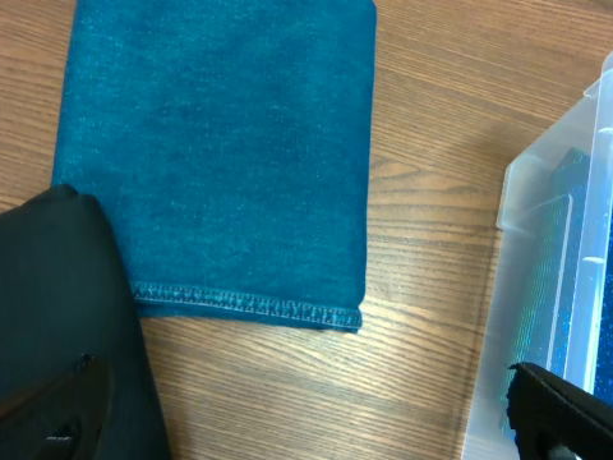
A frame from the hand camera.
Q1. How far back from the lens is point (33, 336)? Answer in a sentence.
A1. The distance between the lens and point (33, 336) is 23.2 cm.

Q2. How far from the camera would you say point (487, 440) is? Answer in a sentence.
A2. The range from the camera to point (487, 440) is 29.6 cm.

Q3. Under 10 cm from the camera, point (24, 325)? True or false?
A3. false

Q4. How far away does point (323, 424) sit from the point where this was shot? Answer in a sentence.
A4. From the lens, point (323, 424) is about 30.0 cm away.

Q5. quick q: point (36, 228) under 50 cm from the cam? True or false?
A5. true

